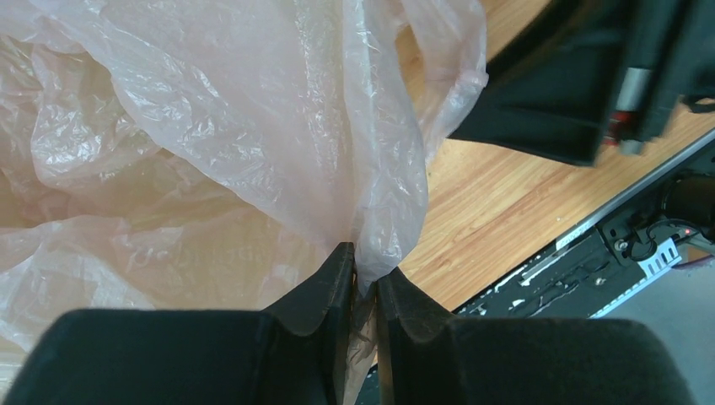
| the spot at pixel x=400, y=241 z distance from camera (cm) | 12.5 |
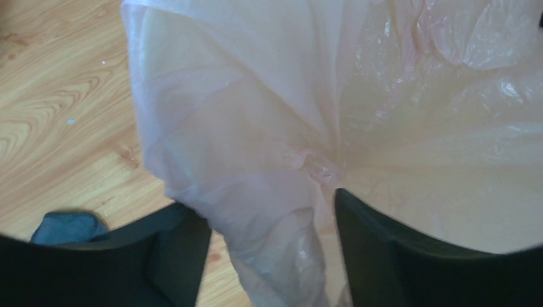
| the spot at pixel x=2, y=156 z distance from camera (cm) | 33.4 |
